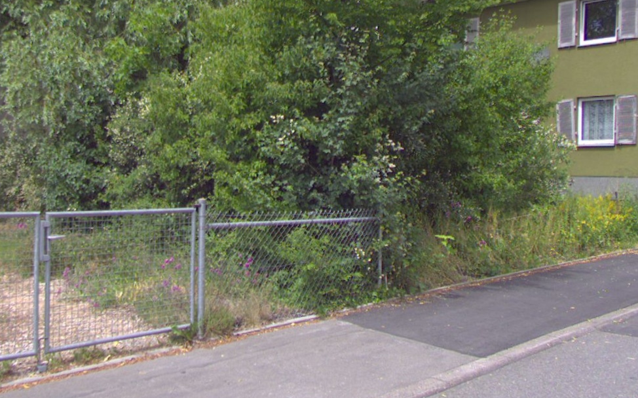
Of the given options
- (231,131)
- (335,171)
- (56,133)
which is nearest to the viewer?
(335,171)

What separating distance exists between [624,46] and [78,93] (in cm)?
1483

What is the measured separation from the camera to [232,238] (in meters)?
7.53

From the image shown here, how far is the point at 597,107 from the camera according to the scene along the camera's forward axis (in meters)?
20.0

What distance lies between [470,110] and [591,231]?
10.9 feet

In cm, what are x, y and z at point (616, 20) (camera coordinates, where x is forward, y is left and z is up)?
(2334, -962, 571)

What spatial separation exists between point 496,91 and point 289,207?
5562 mm

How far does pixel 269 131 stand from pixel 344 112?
100 cm

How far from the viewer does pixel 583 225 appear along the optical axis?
12.7 m

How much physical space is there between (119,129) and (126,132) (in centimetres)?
17

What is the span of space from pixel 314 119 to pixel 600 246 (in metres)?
7.58

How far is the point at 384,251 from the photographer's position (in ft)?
25.0

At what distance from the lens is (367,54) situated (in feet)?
27.6

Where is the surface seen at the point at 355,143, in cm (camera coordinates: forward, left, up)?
(780, -40, 63)

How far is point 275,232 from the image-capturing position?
7825 millimetres

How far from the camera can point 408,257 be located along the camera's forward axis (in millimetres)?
7995

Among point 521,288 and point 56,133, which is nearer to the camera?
point 521,288

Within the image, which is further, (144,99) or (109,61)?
(109,61)

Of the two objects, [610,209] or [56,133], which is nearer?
[56,133]

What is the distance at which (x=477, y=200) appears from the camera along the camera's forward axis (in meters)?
11.7

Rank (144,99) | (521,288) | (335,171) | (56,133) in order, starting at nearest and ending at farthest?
1. (335,171)
2. (521,288)
3. (144,99)
4. (56,133)

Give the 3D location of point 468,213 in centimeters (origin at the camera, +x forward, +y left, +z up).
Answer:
(1080, -227, -21)

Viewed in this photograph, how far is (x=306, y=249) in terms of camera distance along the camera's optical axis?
698 cm
